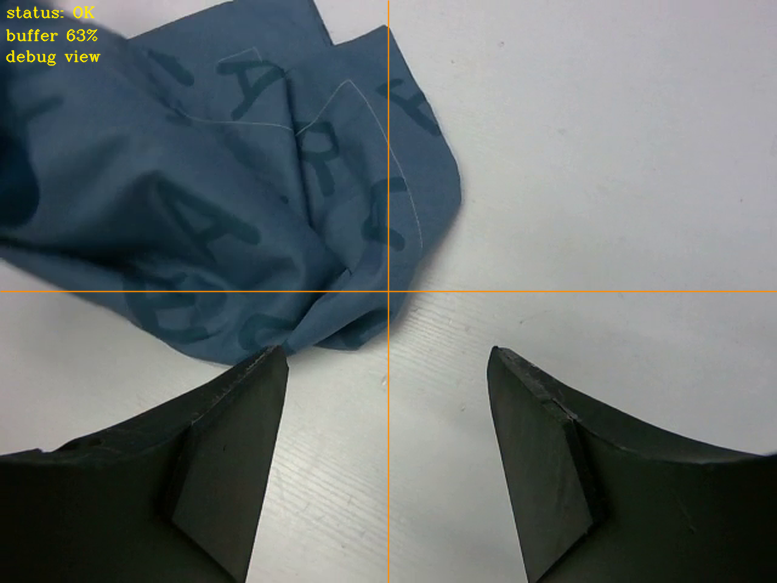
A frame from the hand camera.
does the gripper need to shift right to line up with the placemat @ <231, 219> No.
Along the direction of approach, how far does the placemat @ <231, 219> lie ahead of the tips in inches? 5.0 in.
